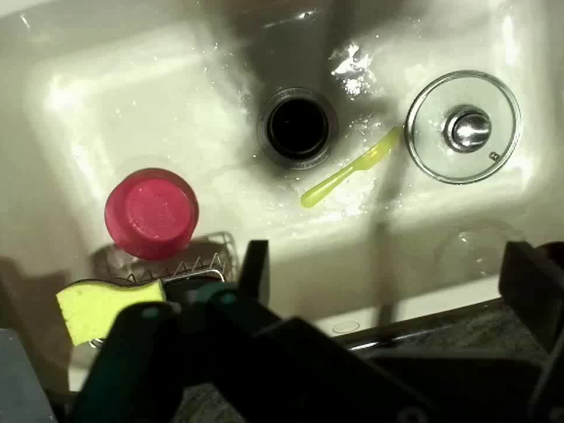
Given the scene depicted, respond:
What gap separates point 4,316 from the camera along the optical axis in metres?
0.46

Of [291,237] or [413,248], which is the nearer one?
[413,248]

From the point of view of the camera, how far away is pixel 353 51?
0.58 metres

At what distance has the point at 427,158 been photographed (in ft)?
2.02

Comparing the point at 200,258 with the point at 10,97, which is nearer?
the point at 10,97

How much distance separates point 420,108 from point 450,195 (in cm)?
13.8

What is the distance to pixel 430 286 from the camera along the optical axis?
50.1cm

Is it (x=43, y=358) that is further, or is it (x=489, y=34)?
(x=489, y=34)

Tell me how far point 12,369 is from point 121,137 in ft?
1.02

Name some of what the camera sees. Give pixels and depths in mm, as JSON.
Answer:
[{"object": "pink bowl", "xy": [152, 214], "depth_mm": 629}]

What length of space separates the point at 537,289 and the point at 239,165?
518mm

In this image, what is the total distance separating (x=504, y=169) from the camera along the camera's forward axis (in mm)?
621

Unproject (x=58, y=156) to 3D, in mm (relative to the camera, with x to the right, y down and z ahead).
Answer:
(-301, -74, 598)

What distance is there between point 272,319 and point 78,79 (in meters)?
0.58

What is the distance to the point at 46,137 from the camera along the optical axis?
1.920ft

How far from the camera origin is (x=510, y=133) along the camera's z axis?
0.60m

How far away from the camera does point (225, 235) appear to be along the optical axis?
2.120 ft

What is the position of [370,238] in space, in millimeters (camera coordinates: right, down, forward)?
(128, 40, 617)
